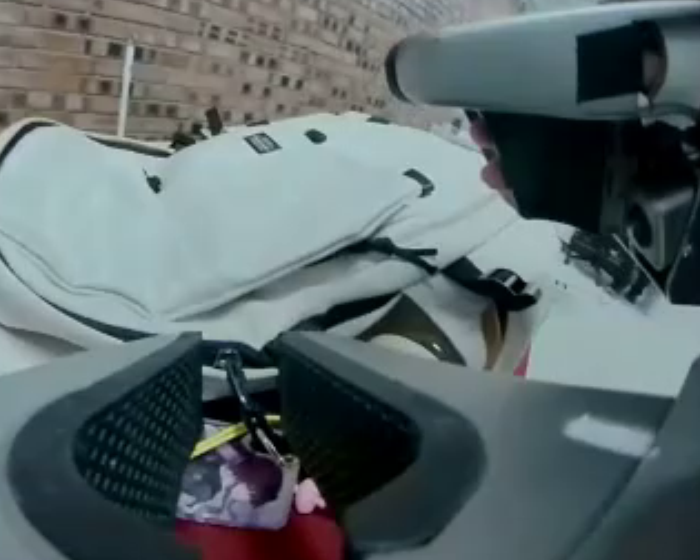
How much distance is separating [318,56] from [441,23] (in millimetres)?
1205

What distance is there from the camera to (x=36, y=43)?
450 mm

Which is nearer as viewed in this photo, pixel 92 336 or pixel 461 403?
pixel 461 403

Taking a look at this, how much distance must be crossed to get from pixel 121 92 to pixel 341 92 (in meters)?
1.08

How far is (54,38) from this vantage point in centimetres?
47.9

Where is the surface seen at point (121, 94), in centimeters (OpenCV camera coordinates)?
(-66.1, -53.0, 72.5)

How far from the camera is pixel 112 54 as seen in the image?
630 millimetres

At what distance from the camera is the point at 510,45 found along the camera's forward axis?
0.246ft

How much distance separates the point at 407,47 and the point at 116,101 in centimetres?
105.1

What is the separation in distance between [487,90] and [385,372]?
78mm

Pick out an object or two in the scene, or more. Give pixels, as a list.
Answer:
- thin black pull cord (234, 385)
- small purple picture charm (234, 485)

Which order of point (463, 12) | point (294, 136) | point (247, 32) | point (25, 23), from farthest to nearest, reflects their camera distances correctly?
1. point (463, 12)
2. point (247, 32)
3. point (25, 23)
4. point (294, 136)

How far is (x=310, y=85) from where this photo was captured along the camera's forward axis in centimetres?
131.6

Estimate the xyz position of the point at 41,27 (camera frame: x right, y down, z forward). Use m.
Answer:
(-0.750, -0.602, 0.433)

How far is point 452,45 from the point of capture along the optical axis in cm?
8.2

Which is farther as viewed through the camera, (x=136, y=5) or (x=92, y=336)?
(x=136, y=5)

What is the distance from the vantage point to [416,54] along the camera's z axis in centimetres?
8.8

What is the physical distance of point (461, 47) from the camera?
81 mm
